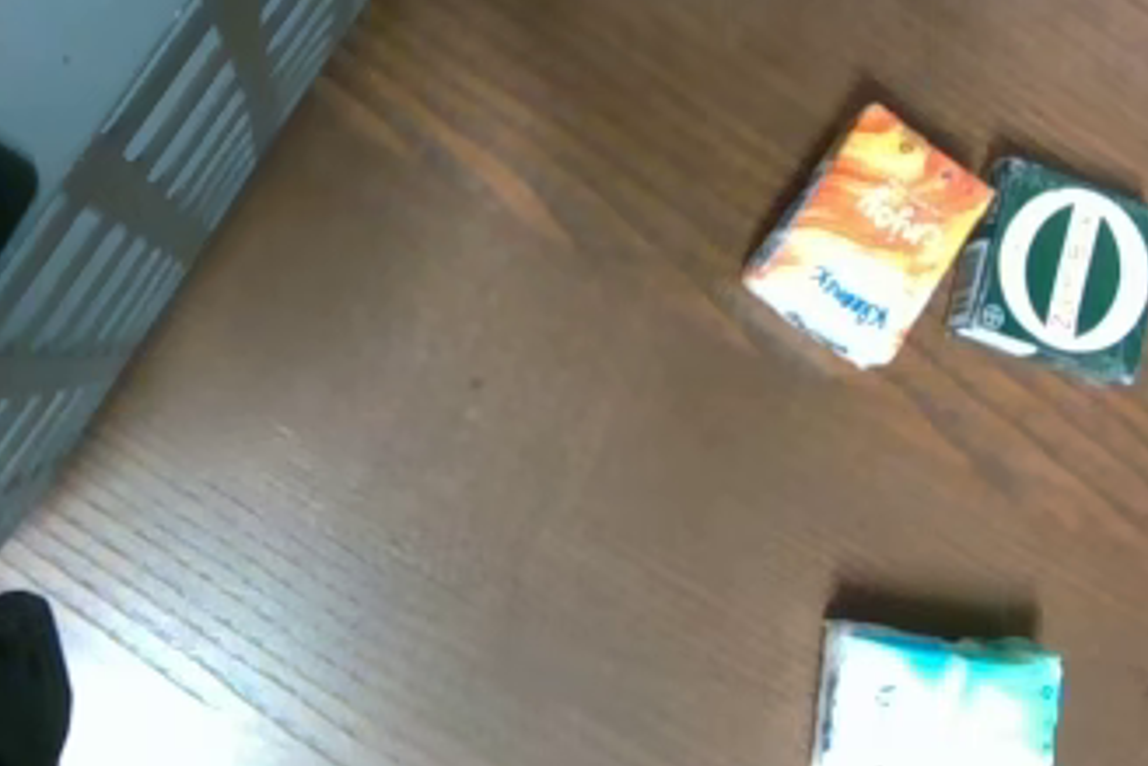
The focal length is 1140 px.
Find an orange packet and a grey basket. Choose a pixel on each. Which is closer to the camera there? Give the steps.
Orange packet: at (848, 271), depth ≈ 36.9 cm
Grey basket: at (155, 1), depth ≈ 17.5 cm
Depths: 17.5 < 36.9
Closer: grey basket
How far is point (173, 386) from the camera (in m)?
0.36
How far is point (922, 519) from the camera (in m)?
0.39
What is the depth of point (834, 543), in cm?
38.8
